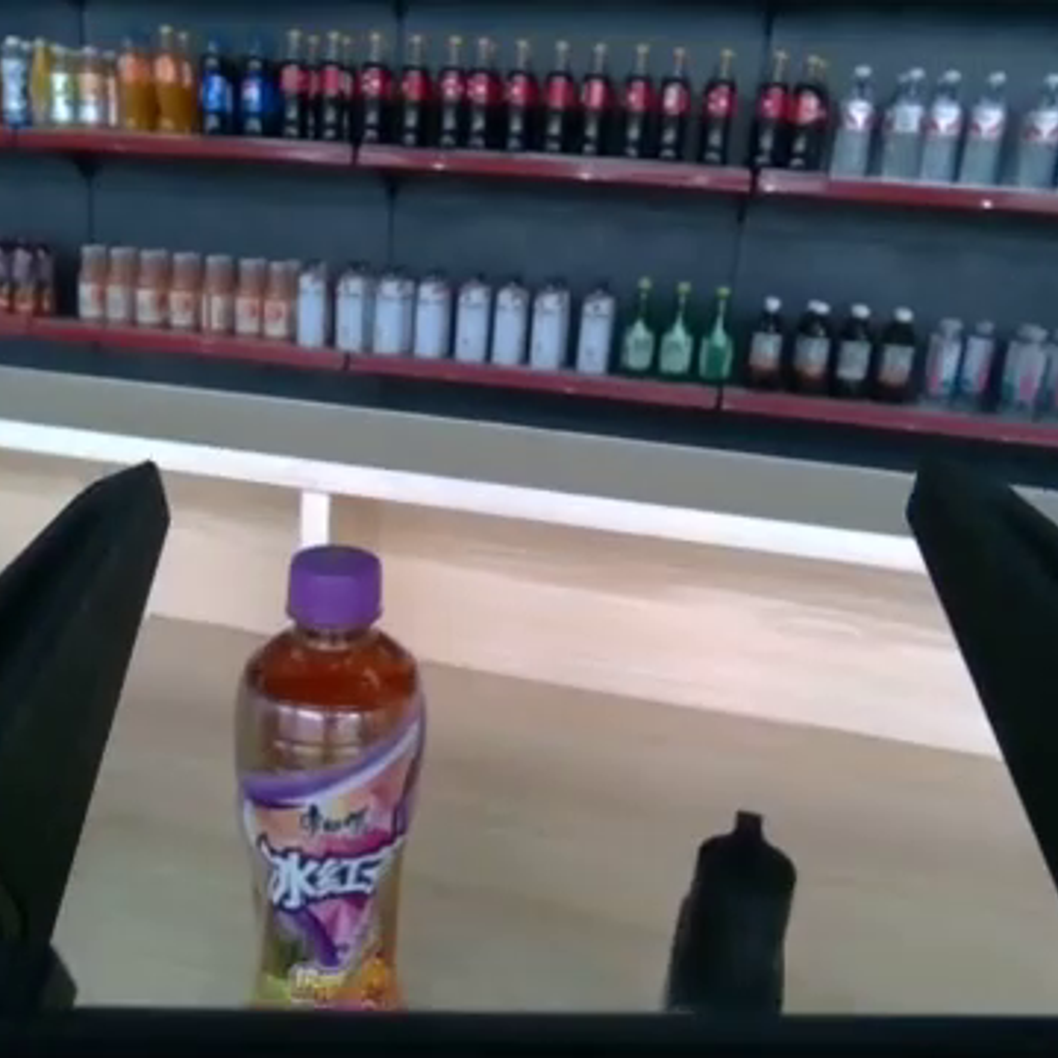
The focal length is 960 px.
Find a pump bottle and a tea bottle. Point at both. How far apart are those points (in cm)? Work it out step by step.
Pump bottle: at (733, 912), depth ≈ 28.7 cm
Tea bottle: at (333, 780), depth ≈ 29.4 cm
Difference across the image ≈ 12.7 cm
Depth difference = 29.4 - 28.7 = 0.7 cm
Straight-line distance = √(difference across the image² + depth difference²) = √(12.7² + 0.7²) = 12.7 cm
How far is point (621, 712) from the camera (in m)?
0.586
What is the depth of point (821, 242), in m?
1.850
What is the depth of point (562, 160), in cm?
175.0
